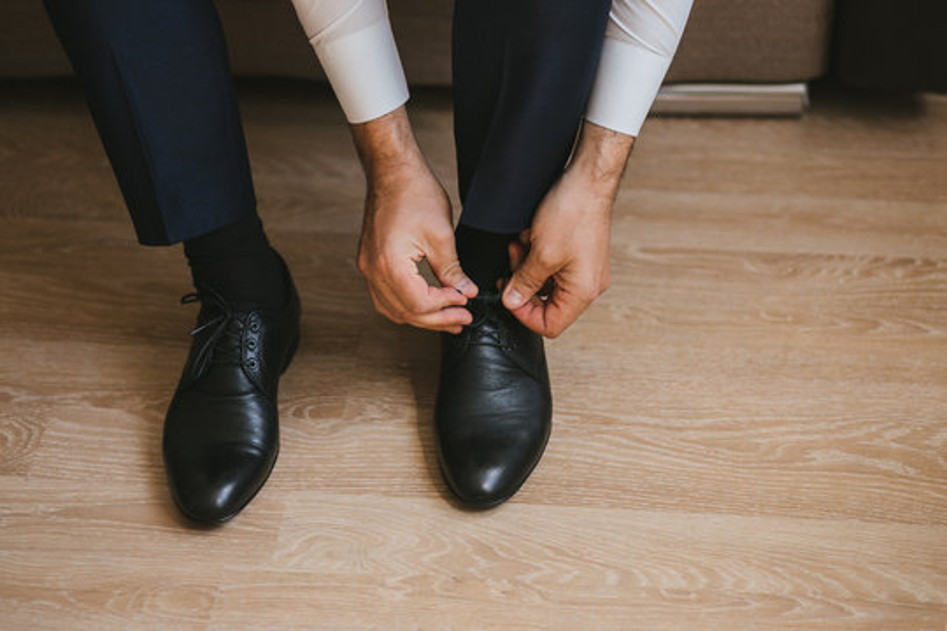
Query: How far is the black leather shoe at (x=228, y=405) from where the picture was taken?
Result: about 108.3cm
Query: Find the depth of the black sock at (x=239, y=265).
Result: about 109.8cm
Query: Measure the straight-line distance from the white shirt cuff at (x=363, y=70) to the black sock at (x=239, y=265).
Result: about 22.2cm
